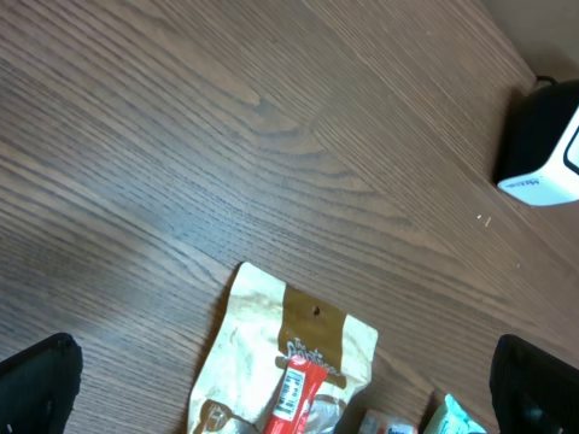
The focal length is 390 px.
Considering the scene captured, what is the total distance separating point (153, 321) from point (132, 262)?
42 millimetres

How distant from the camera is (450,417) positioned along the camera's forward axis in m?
0.37

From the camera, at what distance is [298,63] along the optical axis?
1.017ft

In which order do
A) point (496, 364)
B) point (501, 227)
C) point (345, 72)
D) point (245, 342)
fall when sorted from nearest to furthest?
1. point (496, 364)
2. point (245, 342)
3. point (345, 72)
4. point (501, 227)

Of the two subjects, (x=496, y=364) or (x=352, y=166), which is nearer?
(x=496, y=364)

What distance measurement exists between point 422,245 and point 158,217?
25.2 centimetres

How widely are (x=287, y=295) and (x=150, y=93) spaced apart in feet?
0.57

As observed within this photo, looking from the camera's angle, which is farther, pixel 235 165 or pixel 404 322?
pixel 404 322

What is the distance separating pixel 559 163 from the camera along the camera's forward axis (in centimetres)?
38.2

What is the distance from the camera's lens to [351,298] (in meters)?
0.34

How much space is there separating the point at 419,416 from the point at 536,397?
361mm

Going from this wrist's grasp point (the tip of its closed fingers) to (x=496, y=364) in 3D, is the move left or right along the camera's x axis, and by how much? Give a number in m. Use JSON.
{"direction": "right", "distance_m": 0.049}

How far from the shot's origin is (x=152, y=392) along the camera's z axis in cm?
25.8

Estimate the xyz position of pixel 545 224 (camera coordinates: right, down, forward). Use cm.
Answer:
(32.0, 1.0, 49.3)

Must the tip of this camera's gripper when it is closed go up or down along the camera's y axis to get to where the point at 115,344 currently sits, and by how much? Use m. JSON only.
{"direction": "down", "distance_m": 0.047}

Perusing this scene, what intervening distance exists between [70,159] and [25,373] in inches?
7.51

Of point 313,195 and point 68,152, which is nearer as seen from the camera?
point 68,152

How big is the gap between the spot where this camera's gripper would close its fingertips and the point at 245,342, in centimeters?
18.1

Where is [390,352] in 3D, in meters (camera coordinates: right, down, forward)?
(0.093, 0.126, 0.366)

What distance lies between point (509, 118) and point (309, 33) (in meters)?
0.27

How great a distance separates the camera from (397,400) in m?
0.37

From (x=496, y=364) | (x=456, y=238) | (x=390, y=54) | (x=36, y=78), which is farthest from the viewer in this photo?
(x=456, y=238)

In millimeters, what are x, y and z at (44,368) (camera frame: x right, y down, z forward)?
(-48, 30, 75)

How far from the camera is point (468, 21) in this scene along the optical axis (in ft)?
1.35

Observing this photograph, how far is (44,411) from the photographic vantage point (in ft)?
0.26

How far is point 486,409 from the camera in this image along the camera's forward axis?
1.448 feet

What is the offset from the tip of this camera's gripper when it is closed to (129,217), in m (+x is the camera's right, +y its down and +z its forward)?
(-0.100, -0.033, 0.154)
